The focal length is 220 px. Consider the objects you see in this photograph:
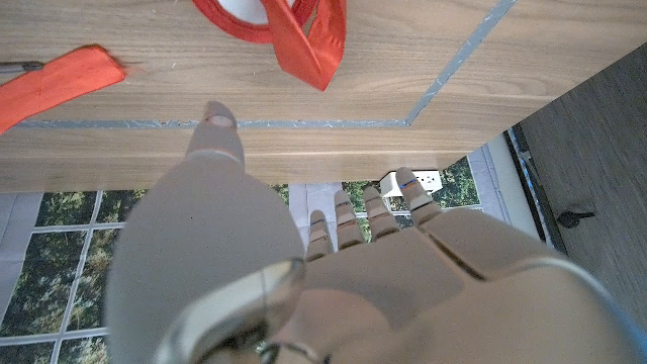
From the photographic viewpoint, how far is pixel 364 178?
60.7cm

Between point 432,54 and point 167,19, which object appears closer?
point 167,19

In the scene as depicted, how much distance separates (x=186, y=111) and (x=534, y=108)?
1.767 feet

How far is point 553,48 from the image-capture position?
25.8 cm

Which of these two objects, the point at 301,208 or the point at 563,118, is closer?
the point at 301,208

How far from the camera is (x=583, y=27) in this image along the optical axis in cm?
23.7

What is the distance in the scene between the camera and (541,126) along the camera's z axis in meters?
1.224

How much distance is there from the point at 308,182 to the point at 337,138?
217 mm

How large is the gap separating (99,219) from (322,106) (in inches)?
22.73

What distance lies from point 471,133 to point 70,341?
86.2 centimetres

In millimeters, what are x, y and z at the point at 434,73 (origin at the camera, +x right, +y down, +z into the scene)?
(144, -131, 280)

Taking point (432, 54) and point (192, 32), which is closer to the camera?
point (192, 32)

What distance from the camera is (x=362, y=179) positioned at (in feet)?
2.013

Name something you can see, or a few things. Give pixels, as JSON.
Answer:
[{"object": "roll", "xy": [265, 15]}]

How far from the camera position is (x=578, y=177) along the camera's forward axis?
1.184 meters

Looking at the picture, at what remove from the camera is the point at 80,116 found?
29.9cm

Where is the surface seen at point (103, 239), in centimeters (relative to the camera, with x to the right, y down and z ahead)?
(-48.4, 10.6, 50.7)

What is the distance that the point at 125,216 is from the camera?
1.731ft
